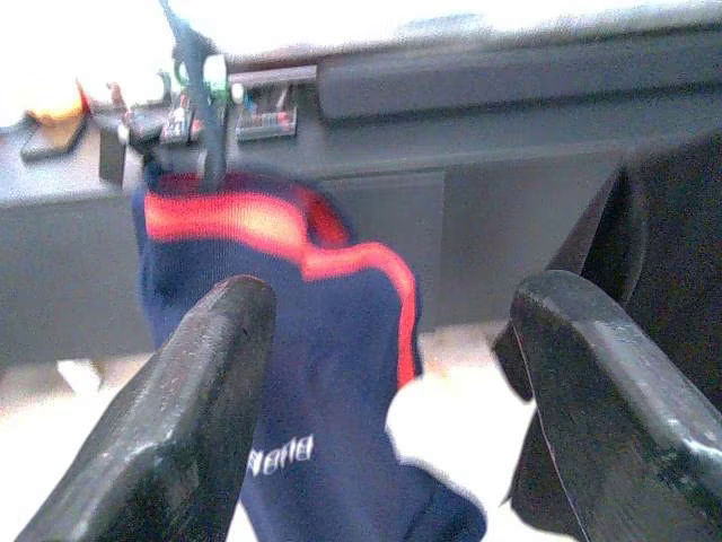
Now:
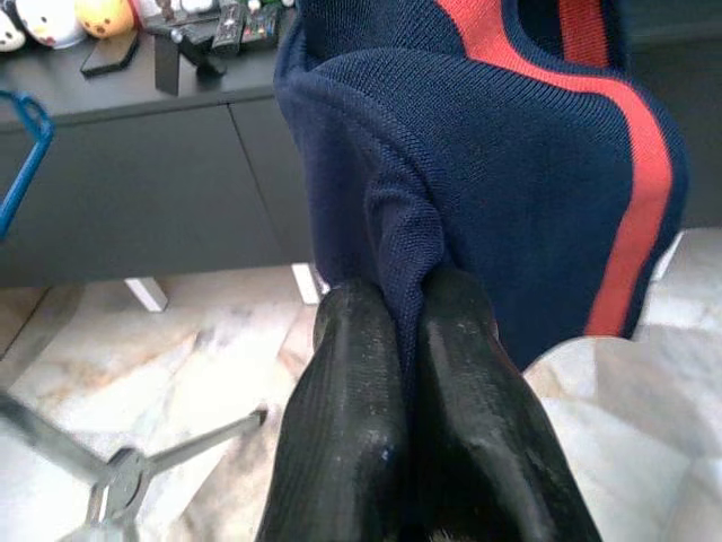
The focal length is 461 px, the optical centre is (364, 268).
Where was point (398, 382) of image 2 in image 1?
on the gripper
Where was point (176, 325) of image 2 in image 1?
hidden
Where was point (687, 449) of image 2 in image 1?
hidden
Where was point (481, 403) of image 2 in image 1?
on the gripper
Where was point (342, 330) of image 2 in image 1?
on the gripper
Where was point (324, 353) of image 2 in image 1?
on the gripper
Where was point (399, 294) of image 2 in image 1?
on the gripper
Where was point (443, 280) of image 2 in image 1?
on the gripper
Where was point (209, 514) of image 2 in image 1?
out of view
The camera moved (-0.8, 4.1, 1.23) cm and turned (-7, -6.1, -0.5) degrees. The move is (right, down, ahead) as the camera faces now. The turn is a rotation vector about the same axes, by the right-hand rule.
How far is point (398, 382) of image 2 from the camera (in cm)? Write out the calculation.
Match in image 1: it moves with the camera, so can't triangulate
Depth by eye ≈ 6.2 cm
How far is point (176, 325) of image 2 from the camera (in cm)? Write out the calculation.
Match in image 1: hidden, so can't triangulate
Depth by eye ≈ 103.6 cm
